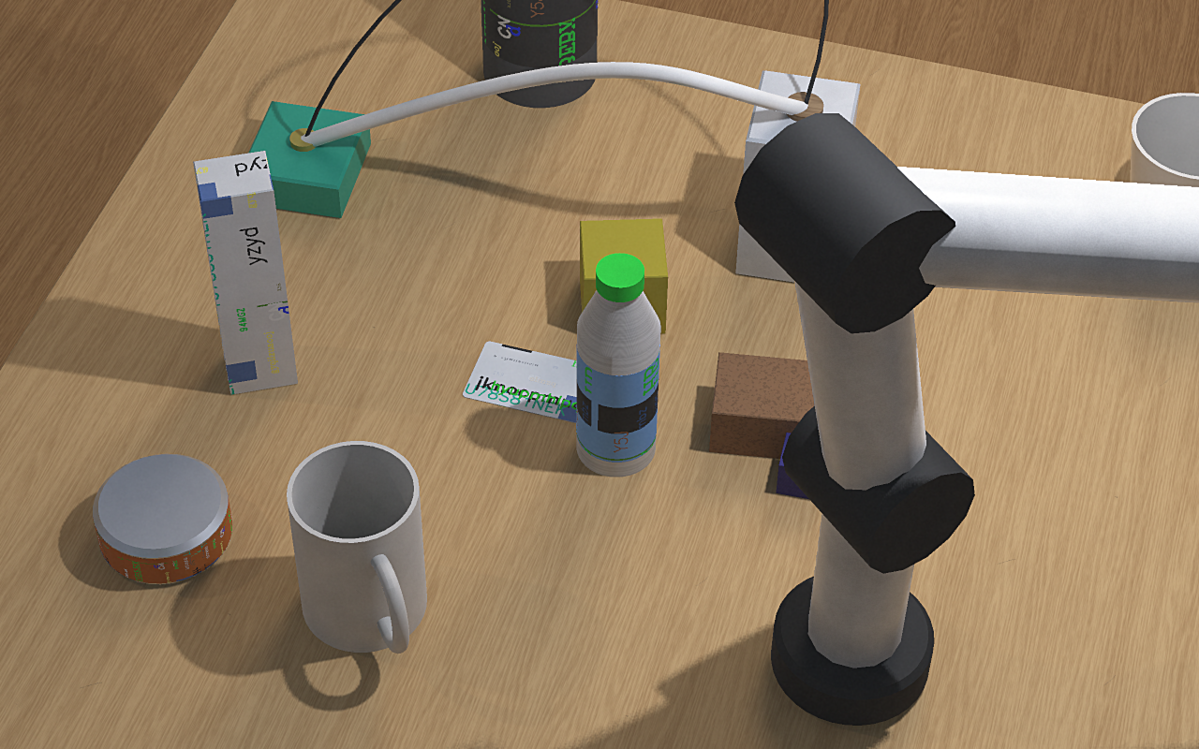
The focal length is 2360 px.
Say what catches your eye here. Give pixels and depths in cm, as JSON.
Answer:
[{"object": "box", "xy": [246, 271], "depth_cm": 151.7}, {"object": "can", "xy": [162, 519], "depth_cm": 148.1}]

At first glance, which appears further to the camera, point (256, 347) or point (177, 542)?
point (256, 347)

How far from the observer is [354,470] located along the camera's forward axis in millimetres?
1444

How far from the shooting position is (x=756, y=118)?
159.7 cm

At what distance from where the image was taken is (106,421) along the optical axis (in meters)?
1.581

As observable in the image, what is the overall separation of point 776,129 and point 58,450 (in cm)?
52.4

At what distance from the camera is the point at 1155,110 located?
5.506 ft

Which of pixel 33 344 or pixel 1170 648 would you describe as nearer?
pixel 1170 648

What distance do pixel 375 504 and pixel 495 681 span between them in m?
0.133

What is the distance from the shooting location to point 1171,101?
167.9cm

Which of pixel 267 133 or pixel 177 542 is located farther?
pixel 267 133

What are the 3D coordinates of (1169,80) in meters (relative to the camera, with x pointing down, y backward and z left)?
(-0.361, -2.897, -0.699)

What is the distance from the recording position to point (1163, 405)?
1.600 m

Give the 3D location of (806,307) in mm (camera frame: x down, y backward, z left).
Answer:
(-33, -1171, -103)

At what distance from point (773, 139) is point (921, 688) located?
438 mm

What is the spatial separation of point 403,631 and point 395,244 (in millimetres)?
394

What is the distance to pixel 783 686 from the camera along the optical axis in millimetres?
1433

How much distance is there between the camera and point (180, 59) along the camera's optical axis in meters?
2.904
